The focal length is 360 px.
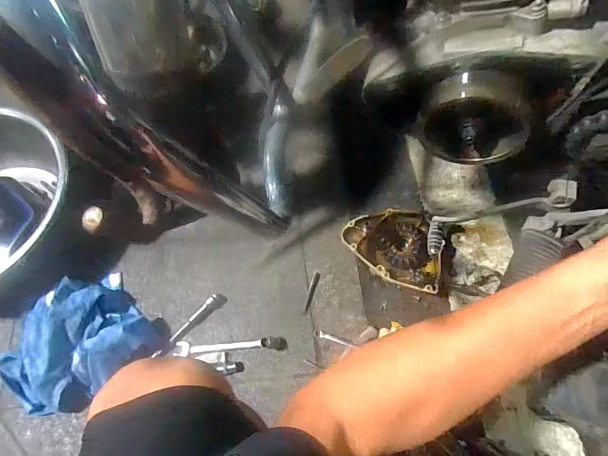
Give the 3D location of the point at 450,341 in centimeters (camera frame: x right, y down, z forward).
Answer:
(11.1, 8.6, 27.5)

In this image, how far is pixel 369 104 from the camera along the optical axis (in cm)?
75.8

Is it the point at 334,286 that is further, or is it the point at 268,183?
the point at 334,286

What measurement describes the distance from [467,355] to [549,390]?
0.591 ft

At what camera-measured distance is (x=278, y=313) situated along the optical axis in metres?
0.700

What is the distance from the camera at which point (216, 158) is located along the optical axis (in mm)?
527

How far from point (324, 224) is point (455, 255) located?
271 mm

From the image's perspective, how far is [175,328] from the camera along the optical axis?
67.4 centimetres

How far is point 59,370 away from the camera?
0.588m

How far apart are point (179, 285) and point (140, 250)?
11.7 cm

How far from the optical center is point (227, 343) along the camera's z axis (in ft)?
2.180

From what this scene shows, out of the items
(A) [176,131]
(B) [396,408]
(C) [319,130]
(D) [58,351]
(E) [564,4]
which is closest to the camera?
(B) [396,408]

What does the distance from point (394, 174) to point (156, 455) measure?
682mm

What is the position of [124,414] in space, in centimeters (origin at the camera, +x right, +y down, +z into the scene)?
(-11.9, 12.3, 23.2)

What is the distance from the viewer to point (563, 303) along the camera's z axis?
266 mm

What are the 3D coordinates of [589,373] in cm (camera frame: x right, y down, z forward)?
(27.0, 13.8, 34.8)

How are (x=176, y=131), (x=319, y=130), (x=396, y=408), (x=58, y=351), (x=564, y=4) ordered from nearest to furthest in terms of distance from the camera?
(x=396, y=408), (x=564, y=4), (x=176, y=131), (x=58, y=351), (x=319, y=130)

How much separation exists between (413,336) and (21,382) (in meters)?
0.649

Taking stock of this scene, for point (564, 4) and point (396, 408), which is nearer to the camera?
point (396, 408)

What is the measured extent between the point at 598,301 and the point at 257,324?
0.543 m

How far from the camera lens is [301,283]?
721 millimetres

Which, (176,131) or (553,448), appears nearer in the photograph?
(176,131)

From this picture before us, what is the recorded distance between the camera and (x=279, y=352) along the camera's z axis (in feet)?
2.207
